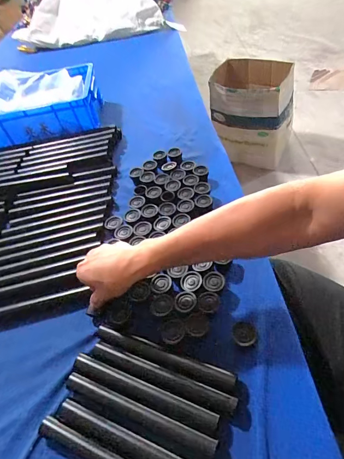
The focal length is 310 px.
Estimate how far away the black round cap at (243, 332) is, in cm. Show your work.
Edges: (245, 321), (245, 347)
Actual size ≈ 3.9 cm
Size in pixels = 347 − 321 = 26 px
Depth = focal length × actual size ÷ size in pixels = 310 × 3.9 ÷ 26 = 46.5 cm
